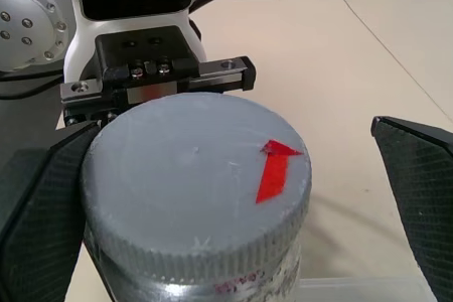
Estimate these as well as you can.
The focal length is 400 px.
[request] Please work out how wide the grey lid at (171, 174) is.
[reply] 4.4 centimeters
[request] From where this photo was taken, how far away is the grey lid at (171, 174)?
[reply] 7.7 centimeters
